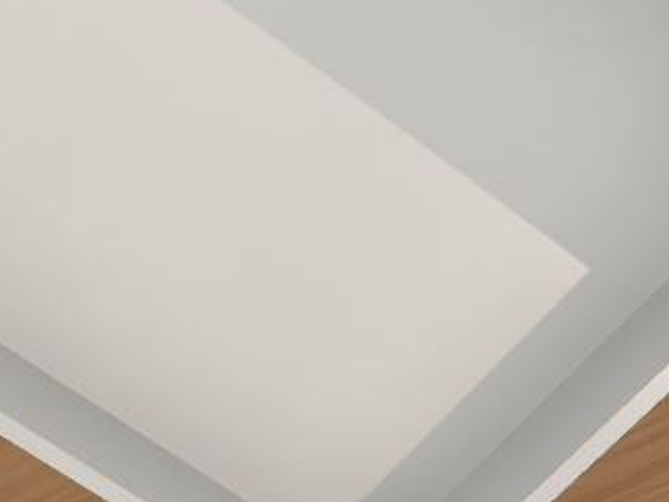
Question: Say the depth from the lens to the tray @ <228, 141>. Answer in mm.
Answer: 257 mm

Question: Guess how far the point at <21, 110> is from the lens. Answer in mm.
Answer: 251 mm

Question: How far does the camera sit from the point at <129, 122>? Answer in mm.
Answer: 254 mm

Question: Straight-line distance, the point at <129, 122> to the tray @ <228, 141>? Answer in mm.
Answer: 22 mm

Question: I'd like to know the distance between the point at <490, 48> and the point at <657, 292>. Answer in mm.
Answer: 73 mm

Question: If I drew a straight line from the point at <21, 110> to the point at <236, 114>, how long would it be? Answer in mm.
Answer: 48 mm

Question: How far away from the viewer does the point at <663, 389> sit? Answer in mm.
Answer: 258 mm

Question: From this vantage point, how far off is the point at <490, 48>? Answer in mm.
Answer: 253 mm

